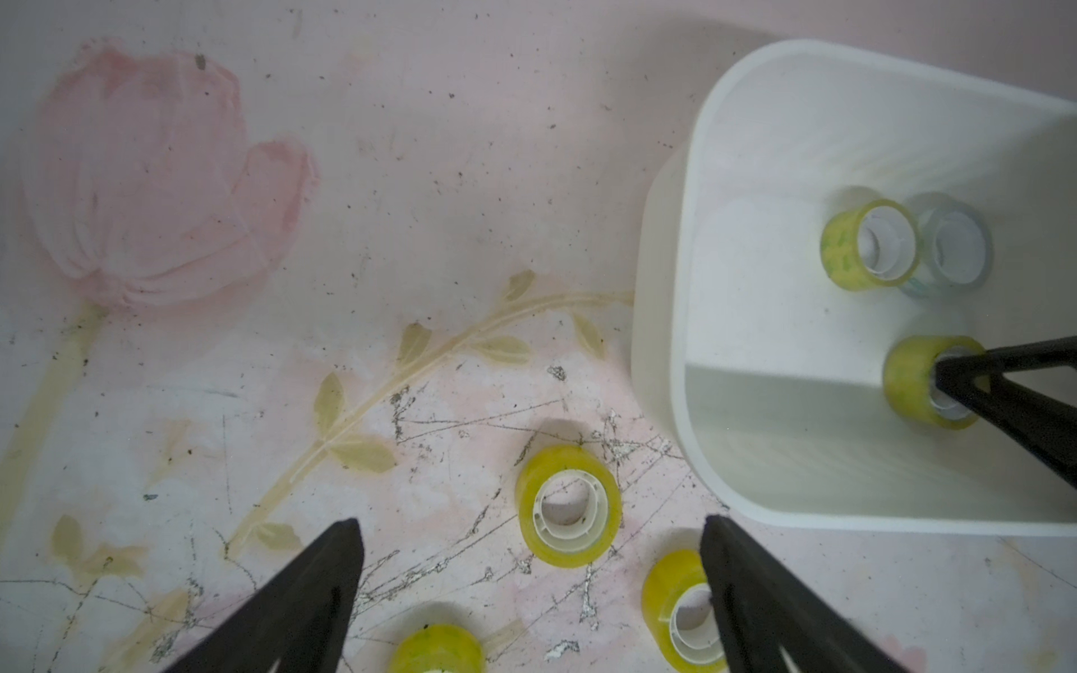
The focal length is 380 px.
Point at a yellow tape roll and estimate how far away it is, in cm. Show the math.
Location: (570, 545)
Endpoints: (518, 512), (620, 498)
Size in pixels = sqrt((620 - 518)^2 + (512 - 498)^2) = 103 px
Actual size ≈ 4.7 cm
Depth = focal length * actual size / size in pixels = 380 * 4.7 / 103 = 17.3 cm
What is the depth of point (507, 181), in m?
0.19
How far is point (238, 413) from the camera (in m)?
0.17
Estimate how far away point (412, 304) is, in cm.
17.9
